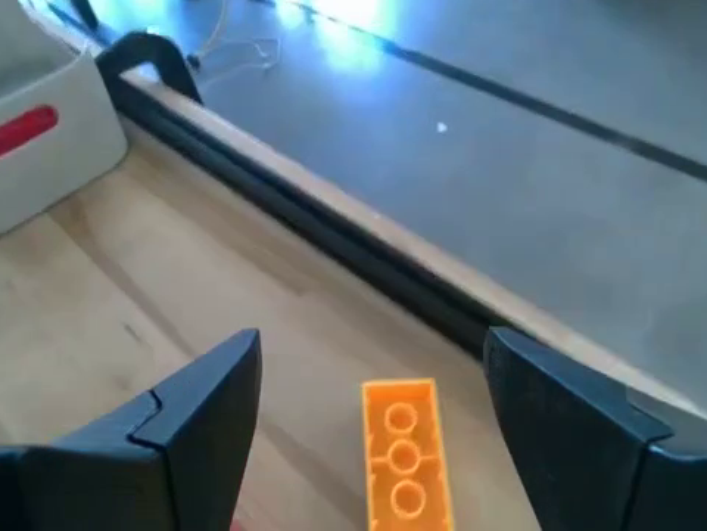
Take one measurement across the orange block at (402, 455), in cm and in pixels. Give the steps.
Physical size ≈ 3.3 cm
Endpoints: (363, 458), (444, 453)
Size in the image = sqrt((444 - 363)^2 + (458 - 453)^2) = 81 px
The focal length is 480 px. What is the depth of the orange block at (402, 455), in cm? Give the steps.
Depth = focal length * physical size / size in the image = 480 * 3.3 / 81 = 19.6 cm
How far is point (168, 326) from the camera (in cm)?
26.6
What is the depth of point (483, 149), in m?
1.146
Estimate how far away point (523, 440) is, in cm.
8.8
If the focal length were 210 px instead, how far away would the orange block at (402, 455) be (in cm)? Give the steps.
Depth = focal length * physical size / size in the image = 210 * 3.3 / 81 = 8.6 cm
